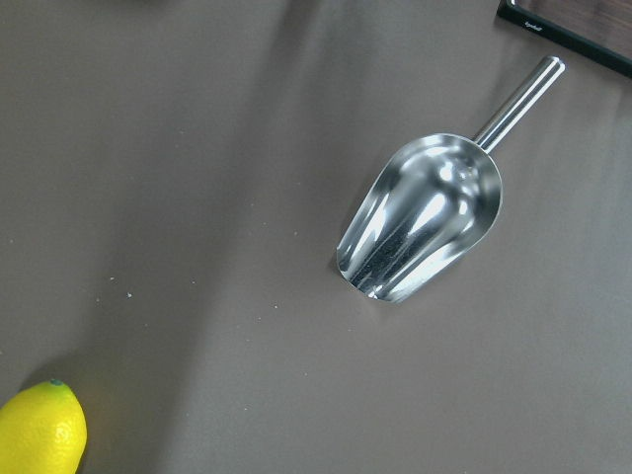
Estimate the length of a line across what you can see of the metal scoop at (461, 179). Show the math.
True size ≈ 8.7 cm
Edge pixels: (424, 136), (495, 220)
Size in pixels = √((495 - 424)² + (220 - 136)²) = 110 px
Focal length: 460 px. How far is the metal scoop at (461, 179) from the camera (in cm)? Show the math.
Depth = focal length × true size / size in pixels = 460 × 8.7 / 110 = 36.4 cm
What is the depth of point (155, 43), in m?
0.38
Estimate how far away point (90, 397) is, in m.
0.36
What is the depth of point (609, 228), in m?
0.42
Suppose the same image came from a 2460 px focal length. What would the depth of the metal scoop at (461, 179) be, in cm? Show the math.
Depth = focal length × true size / size in pixels = 2460 × 8.7 / 110 = 194.6 cm
